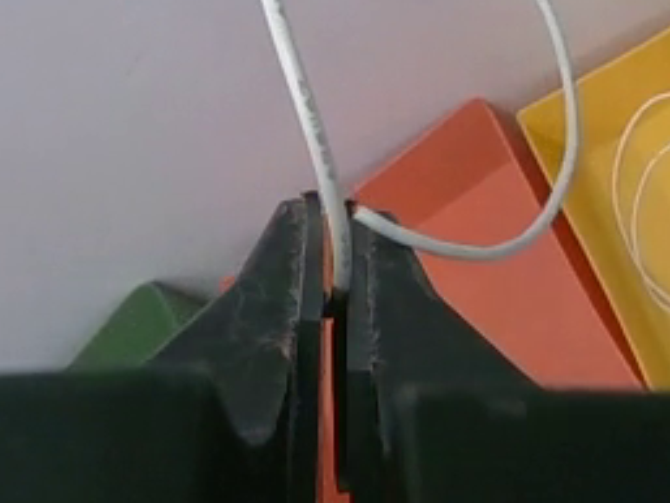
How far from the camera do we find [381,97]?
0.502 meters

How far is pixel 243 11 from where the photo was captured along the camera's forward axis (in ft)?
1.394

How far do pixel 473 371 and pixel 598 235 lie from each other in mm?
429

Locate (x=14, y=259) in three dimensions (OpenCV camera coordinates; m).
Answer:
(-0.176, 0.003, 0.572)

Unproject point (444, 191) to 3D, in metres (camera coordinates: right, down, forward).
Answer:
(0.062, -0.034, 0.573)

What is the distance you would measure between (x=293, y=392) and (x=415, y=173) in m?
0.474

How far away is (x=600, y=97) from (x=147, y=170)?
23.1cm

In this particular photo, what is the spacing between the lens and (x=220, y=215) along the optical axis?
57.4cm

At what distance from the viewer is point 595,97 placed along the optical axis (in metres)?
0.499

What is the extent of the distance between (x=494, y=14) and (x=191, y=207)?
0.655 ft

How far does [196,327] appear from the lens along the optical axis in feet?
0.318

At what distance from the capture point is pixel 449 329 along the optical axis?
0.096 metres

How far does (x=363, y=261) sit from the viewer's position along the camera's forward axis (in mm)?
116

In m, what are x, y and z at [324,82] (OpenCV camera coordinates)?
(-0.005, -0.081, 0.481)

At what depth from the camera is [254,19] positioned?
430 mm

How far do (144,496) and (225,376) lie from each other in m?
0.044

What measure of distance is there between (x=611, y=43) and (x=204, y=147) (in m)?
0.210

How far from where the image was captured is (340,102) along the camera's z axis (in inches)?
19.68
